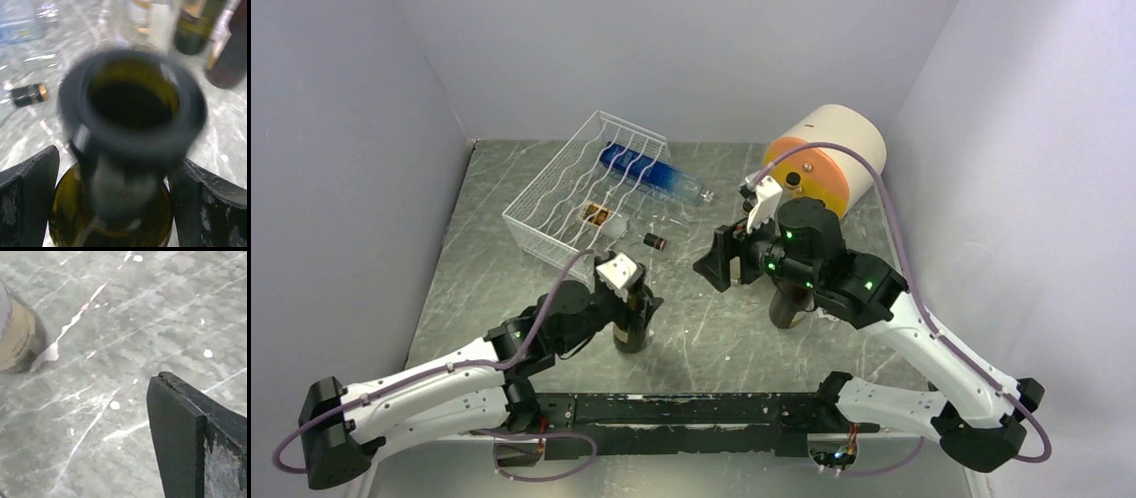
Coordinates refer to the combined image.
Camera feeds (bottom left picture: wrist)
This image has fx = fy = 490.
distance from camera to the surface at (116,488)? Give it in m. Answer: 0.444
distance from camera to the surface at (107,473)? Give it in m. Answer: 0.447
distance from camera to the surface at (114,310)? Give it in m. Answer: 0.466
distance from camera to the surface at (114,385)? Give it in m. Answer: 0.456
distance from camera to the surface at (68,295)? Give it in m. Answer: 0.475
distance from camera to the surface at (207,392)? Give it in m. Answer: 0.443
